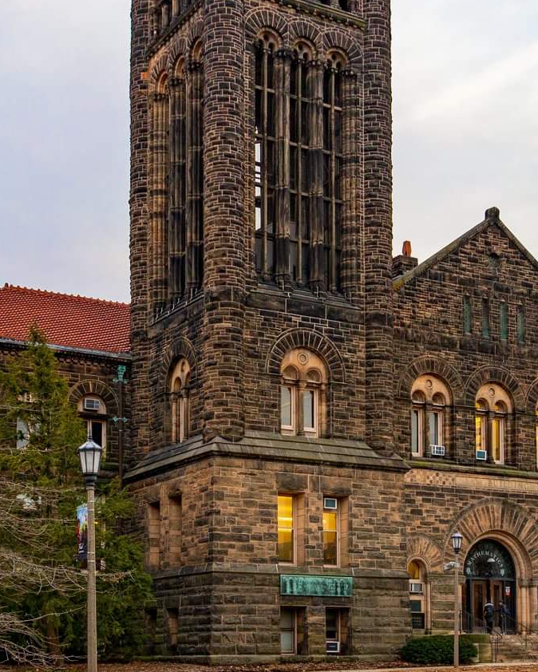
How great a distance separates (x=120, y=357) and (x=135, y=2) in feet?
44.2

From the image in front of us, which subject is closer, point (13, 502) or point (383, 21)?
point (13, 502)

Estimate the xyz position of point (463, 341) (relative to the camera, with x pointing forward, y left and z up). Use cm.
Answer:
(4362, -704, -23)

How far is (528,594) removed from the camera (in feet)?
141

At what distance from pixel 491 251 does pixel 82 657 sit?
825 inches

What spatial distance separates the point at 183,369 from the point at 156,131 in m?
9.75

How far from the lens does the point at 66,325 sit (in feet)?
153

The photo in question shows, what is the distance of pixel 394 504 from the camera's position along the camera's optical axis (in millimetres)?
38831

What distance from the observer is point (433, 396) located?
42.5m

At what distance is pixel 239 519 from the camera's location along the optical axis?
35729 mm

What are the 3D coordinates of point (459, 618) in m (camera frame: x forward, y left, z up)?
(35.65, -5.73, -8.51)

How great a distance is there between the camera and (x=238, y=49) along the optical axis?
129 ft

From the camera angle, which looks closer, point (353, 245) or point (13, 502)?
point (13, 502)

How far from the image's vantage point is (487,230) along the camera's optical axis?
4511 cm

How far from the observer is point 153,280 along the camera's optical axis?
43101 millimetres

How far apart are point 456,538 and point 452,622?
626cm

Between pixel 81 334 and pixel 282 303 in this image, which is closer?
pixel 282 303

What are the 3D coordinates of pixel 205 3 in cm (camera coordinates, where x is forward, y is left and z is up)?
(3994, 205, 1074)

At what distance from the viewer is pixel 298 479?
37.0 meters

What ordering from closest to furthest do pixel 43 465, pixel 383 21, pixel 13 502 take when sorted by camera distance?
pixel 13 502 → pixel 43 465 → pixel 383 21

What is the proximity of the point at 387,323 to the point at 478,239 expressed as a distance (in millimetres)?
6781

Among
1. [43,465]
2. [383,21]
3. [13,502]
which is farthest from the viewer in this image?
[383,21]

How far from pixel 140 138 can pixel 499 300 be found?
47.6ft
